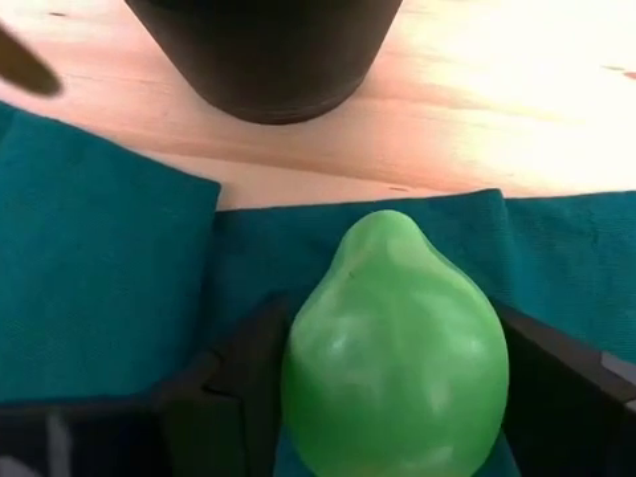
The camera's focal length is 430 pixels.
distance camera the spot at pixel (92, 286)
Measure in cm. Tell me briefly.
Around 11.6 cm.
Depth comparison between the spot at pixel (369, 370) and the spot at pixel (151, 369): which is farther? Answer in a sentence.
The spot at pixel (151, 369) lies farther out.
For this image, determine the depth of the spot at pixel (32, 134). Measure in cm. Tell me briefly.
Close to 12.9 cm.
From the camera, how far is the spot at pixel (114, 184), in cm? Tell me briefly.
Looks like 12.4 cm.
What's the range from the camera to the spot at pixel (121, 166), in cm? Tell me briefly.
Depth: 12.6 cm.
please estimate depth for the spot at pixel (449, 347)
Measure in cm. Answer in a sentence.
The camera is 7.5 cm from the spot at pixel (449, 347).
